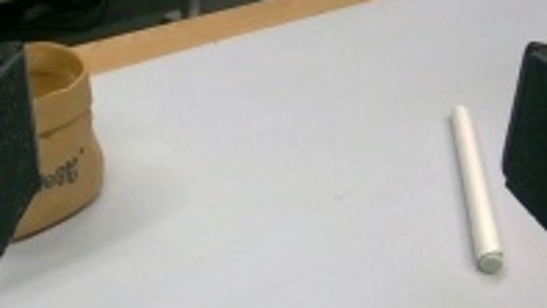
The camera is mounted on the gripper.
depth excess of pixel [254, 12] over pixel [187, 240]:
0.302 m
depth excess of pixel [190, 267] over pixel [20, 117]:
0.211 m
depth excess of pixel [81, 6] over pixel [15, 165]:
2.141 m
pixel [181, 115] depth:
0.419 m
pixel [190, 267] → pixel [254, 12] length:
0.378 m
